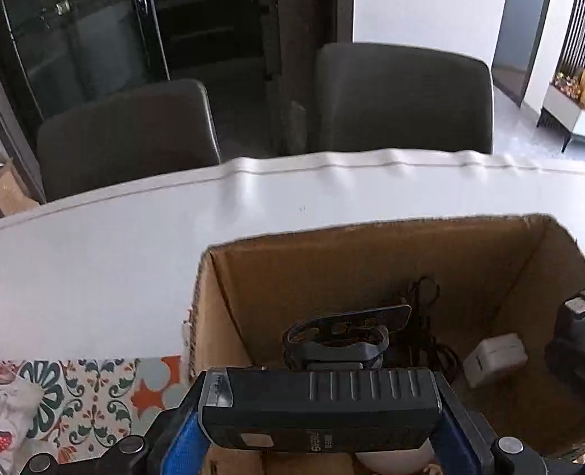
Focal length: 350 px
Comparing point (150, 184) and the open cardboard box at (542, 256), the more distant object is point (150, 184).
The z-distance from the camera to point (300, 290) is two hundred sixteen millimetres.
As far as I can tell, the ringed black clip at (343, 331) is one hundred twenty-four millimetres from the camera.
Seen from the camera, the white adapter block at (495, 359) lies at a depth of two hundred nineteen millimetres.
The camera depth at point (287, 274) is two hundred five millimetres.
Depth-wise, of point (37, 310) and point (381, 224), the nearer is point (381, 224).
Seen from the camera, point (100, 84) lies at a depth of one thousand two hundred forty-six millimetres.
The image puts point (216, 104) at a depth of two thousand three hundred thirteen millimetres.
